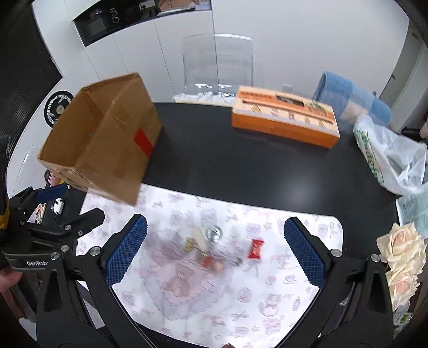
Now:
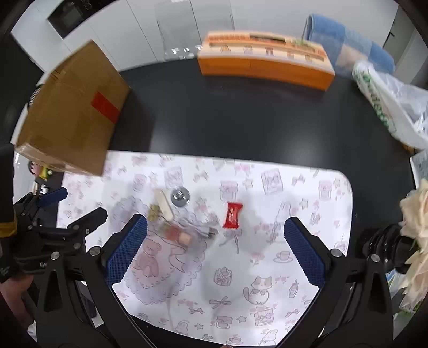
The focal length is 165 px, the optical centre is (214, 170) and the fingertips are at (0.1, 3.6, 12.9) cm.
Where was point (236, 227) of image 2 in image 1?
[258, 258]
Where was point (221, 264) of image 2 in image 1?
[243, 285]
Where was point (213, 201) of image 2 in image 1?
[241, 238]
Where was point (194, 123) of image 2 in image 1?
[226, 172]
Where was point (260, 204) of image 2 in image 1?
[275, 241]
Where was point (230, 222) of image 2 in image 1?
[254, 254]
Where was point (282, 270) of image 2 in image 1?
[289, 289]
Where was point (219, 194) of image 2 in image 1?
[245, 233]
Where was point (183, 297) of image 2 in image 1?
[209, 312]
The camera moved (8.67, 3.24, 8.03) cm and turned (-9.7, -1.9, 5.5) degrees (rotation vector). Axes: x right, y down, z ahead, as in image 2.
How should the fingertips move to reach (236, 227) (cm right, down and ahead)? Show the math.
Match in image 1: (258, 258)
Lens distortion: too large to triangulate
Depth by eye ≈ 25.7 cm
Right of the camera ≈ 3.5 cm
Down from the camera ≈ 9.4 cm
From the fingertips = (right, down, depth) − fingertips = (3.5, 9.4, 25.7) − (0.1, 3.6, 12.9) = (3.4, 5.8, 12.8) cm
Is that point where the fingertips would close? no
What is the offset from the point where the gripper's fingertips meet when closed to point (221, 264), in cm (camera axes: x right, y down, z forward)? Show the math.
Match in image 1: (243, 285)
Lens distortion: too large to triangulate
Depth by eye ≈ 25.6 cm
Right of the camera ≈ 1.1 cm
Down from the camera ≈ 16.6 cm
From the fingertips = (right, down, depth) − fingertips = (1.1, 16.6, 25.6) − (0.1, 3.6, 12.9) = (1.0, 13.0, 12.7) cm
Is that point where the fingertips would close? no
